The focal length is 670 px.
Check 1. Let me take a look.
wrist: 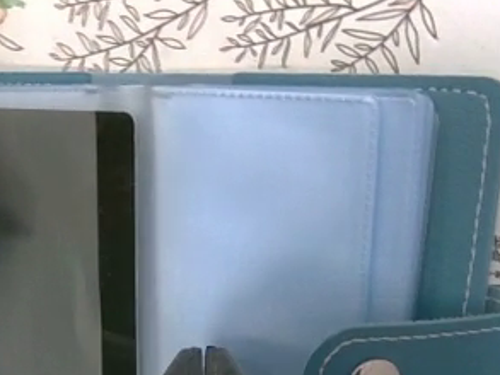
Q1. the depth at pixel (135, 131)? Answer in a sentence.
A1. It's about 16.4 centimetres away.

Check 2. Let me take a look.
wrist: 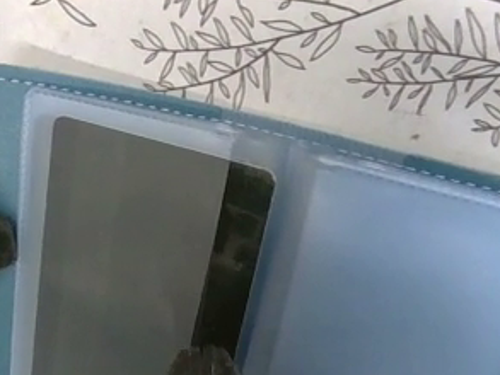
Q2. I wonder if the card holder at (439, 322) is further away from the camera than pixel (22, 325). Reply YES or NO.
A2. NO

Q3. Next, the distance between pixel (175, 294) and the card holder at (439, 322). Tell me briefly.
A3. Approximately 6.0 centimetres.

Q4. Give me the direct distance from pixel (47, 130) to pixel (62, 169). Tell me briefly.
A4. Estimated: 1.0 centimetres.

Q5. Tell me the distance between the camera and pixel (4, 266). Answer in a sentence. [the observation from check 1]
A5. Pixel (4, 266) sits about 18.6 centimetres away.

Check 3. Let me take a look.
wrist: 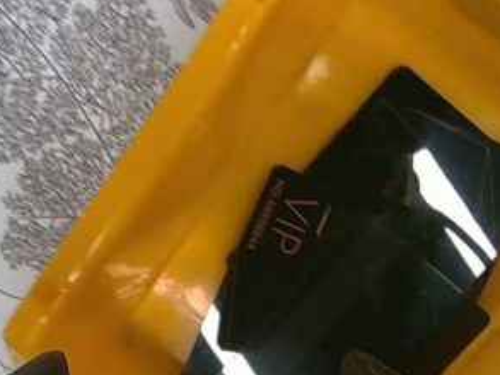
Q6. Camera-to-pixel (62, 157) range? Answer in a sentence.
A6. The depth is 24.4 centimetres.

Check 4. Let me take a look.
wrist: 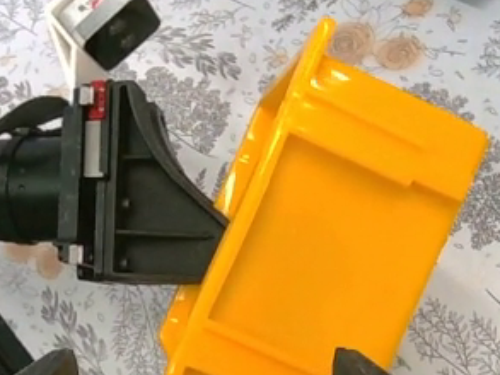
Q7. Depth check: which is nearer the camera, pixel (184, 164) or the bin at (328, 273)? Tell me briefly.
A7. Going with the bin at (328, 273).

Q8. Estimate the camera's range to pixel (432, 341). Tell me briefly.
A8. 39.8 centimetres, roughly.

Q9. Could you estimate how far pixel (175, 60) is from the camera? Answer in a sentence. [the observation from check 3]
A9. I'd say 23.6 centimetres.

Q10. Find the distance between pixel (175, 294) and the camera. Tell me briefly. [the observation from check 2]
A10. 15.7 centimetres.

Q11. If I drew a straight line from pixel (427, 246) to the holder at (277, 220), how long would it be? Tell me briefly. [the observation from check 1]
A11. ~3.2 centimetres

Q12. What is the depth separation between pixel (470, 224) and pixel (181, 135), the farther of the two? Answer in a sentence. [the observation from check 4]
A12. My estimate is 11.6 centimetres.

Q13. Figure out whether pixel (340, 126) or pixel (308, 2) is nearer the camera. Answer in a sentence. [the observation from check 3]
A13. Pixel (308, 2) is closer to the camera.

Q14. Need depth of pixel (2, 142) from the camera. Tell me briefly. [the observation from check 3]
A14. Close to 24.8 centimetres.

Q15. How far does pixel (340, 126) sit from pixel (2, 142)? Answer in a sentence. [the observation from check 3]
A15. It's about 12.3 centimetres.

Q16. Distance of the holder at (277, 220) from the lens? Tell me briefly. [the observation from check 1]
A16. Around 14.9 centimetres.

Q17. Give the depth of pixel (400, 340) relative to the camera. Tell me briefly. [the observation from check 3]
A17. 21.4 centimetres, roughly.

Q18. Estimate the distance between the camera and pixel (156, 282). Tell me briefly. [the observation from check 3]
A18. Somewhere near 23.4 centimetres.

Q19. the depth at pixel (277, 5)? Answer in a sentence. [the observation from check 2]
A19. The camera is 15.0 centimetres from pixel (277, 5).

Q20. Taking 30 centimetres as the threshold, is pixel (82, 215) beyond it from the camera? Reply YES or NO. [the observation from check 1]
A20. NO

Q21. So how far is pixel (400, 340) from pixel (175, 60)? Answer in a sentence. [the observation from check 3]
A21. They're about 12.1 centimetres apart.

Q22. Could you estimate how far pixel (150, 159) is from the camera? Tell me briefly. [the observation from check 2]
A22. 15.2 centimetres.

